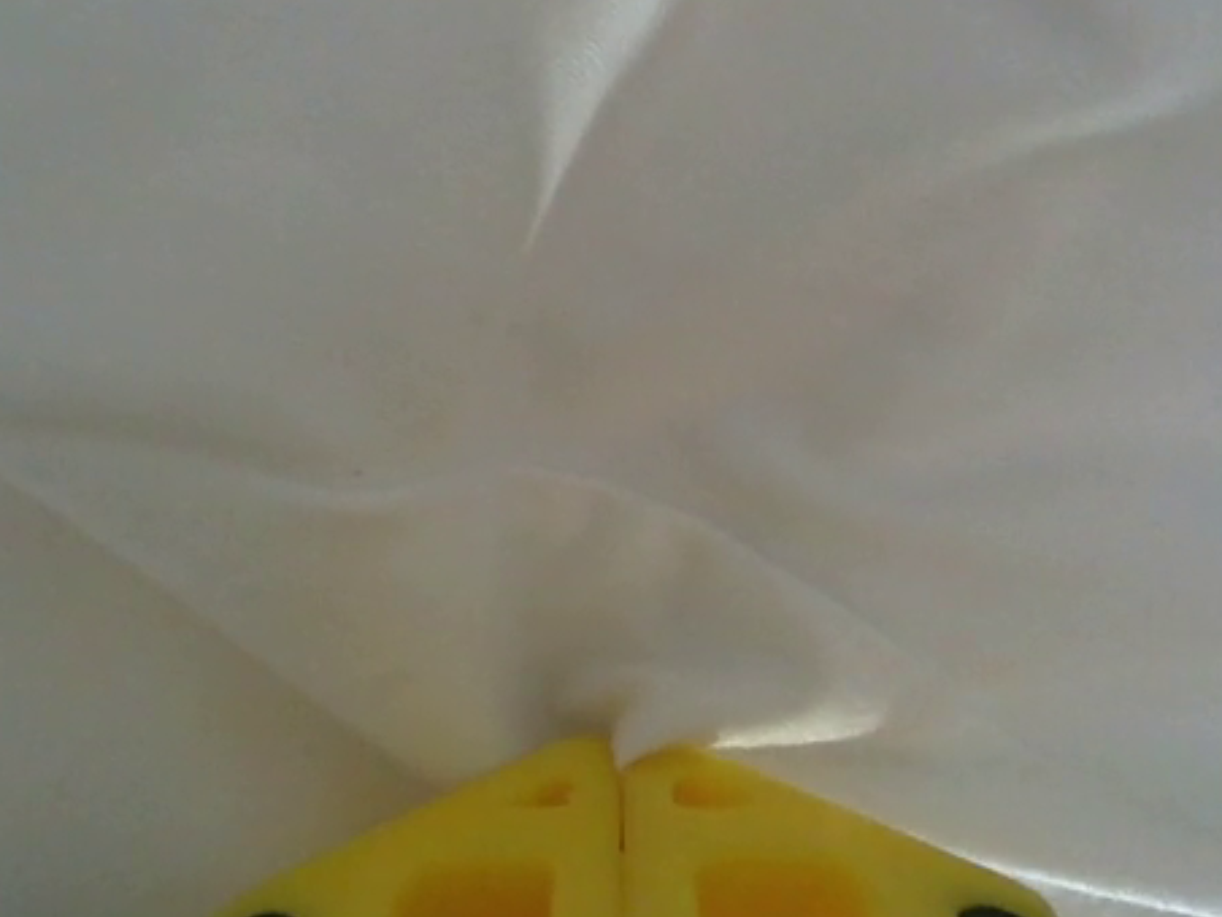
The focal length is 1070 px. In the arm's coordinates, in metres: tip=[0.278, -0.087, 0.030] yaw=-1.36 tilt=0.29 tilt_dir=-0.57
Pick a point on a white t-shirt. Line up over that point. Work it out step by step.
White t-shirt: at (847, 150)
Where the gripper would land: (597, 726)
Offset right in the image: about 0.024 m
Offset up in the image: about 0.054 m
Image right, in the arm's axes = (cos(yaw), sin(yaw)) = (cos(-1.36), sin(-1.36)) = (0.209, -0.978)
Image up, in the arm's axes = (-sin(yaw), cos(yaw)) = (0.978, 0.209)
Move = offset right * image right + offset up * image up = 0.024 * (0.209, -0.978) + 0.054 * (0.978, 0.209) = (0.058, -0.012) m
Target = tip + move = (0.278, -0.087) + (0.058, -0.012) = (0.336, -0.099) m
Distance to move = sqrt(0.058^2 + (-0.012)^2) = 0.059 m
Lined up before the move (within 0.02 m)? 0.059 >= 0.02, so no
